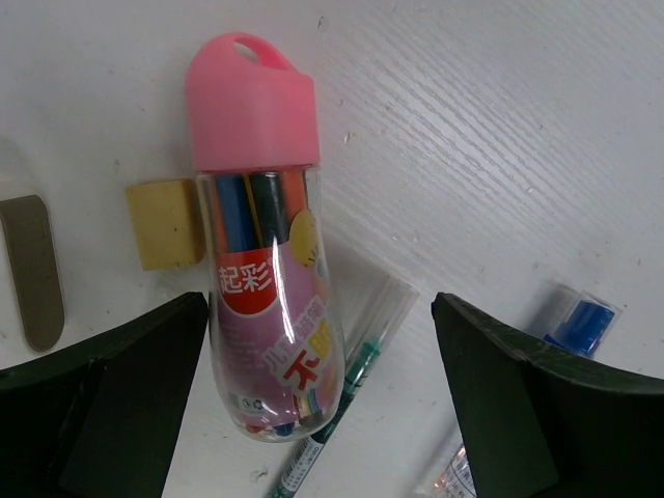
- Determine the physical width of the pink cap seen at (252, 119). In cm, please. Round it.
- 4 cm
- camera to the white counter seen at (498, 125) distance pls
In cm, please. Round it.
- 16 cm
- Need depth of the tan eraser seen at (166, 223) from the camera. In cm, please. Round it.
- 15 cm
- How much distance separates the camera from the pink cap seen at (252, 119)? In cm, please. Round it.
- 12 cm
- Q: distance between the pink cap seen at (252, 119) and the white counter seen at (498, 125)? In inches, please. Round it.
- 4 in
